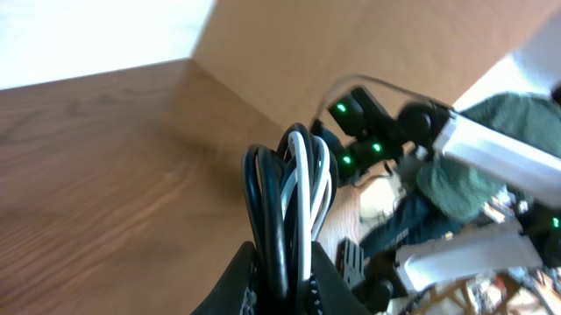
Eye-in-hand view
Report the point-to-point distance between pixel (386, 34) and pixel (31, 152). Use inches. Round it.
Answer:
Roughly 35 inches.
Which has more distance from the camera: pixel (326, 229) or pixel (31, 152)?
Answer:
Pixel (326, 229).
Relative to the camera, is pixel (350, 41) farther off than pixel (37, 167)?
Answer:
Yes.
